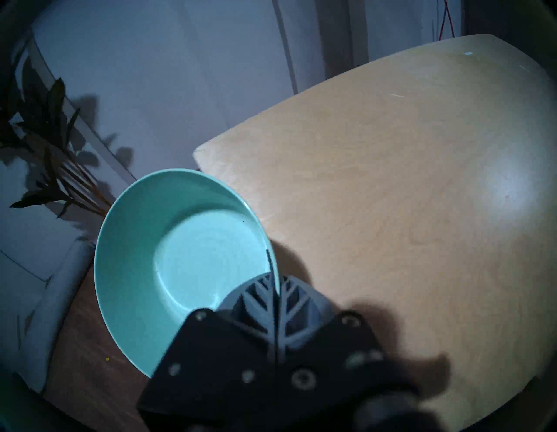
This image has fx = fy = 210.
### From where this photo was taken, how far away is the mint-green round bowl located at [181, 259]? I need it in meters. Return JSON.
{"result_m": 0.172}

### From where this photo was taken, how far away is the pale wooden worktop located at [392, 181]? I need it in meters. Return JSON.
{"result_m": 0.207}

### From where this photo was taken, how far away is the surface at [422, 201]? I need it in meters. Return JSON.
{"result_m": 0.185}

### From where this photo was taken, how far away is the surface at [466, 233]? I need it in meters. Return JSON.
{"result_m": 0.157}

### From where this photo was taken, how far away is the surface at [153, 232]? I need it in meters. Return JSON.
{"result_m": 0.170}

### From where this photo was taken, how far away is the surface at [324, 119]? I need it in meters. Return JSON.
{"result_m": 0.298}

